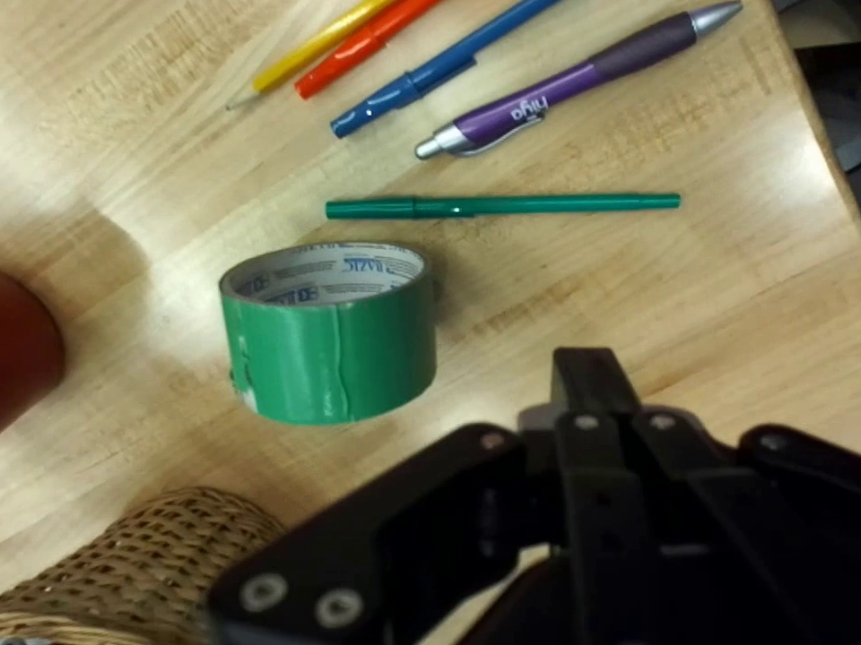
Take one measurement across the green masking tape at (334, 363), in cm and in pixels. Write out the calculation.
Actual span: about 7.2 cm
Edge pixels: (228, 346), (435, 321)
Span in the image = sqrt((435 - 228)^2 + (346 - 321)^2) = 209 px
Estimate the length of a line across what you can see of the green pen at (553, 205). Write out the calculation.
Actual span: about 15.5 cm
Edge pixels: (325, 209), (680, 204)
Span in the image = sqrt((680 - 325)^2 + (209 - 204)^2) = 355 px
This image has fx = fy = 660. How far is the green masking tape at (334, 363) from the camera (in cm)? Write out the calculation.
Depth = focal length * actual span / span in the image = 660 * 7.2 / 209 = 22.7 cm
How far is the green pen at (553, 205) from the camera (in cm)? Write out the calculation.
Depth = focal length * actual span / span in the image = 660 * 15.5 / 355 = 28.8 cm
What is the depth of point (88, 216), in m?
0.30
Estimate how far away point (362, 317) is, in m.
0.21
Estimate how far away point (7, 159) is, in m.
0.30
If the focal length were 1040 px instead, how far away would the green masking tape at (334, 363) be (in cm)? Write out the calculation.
Depth = focal length * actual span / span in the image = 1040 * 7.2 / 209 = 35.8 cm
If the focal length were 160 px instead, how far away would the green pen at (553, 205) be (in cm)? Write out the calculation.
Depth = focal length * actual span / span in the image = 160 * 15.5 / 355 = 7.0 cm
